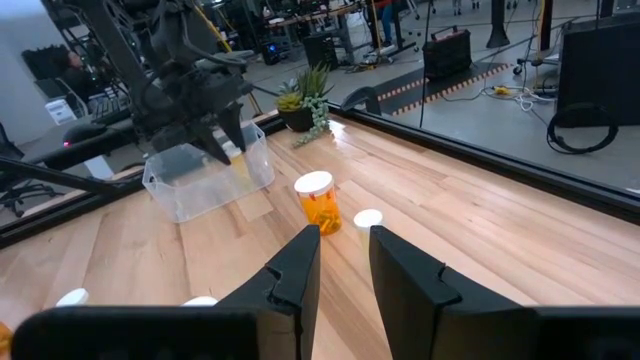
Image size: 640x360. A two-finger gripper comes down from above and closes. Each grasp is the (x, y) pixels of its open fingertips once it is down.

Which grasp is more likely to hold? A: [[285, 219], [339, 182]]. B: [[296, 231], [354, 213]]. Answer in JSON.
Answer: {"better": "A", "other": "misses"}

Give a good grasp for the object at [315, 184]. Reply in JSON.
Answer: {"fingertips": [[293, 210], [345, 193]]}

